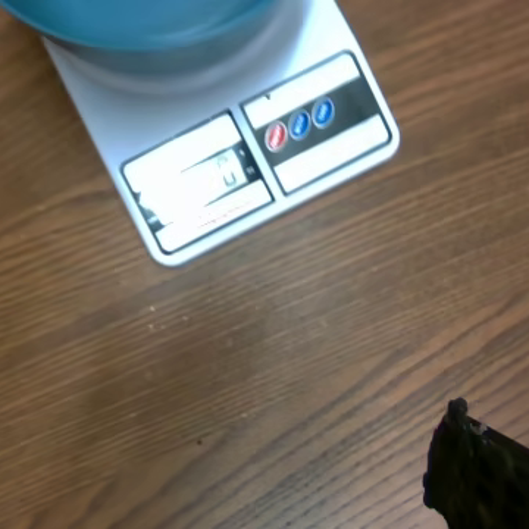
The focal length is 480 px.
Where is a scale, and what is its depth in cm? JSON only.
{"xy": [232, 138], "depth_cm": 25.9}
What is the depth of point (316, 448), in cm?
26.9
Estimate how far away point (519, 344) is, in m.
0.268
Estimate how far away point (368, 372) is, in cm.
27.0
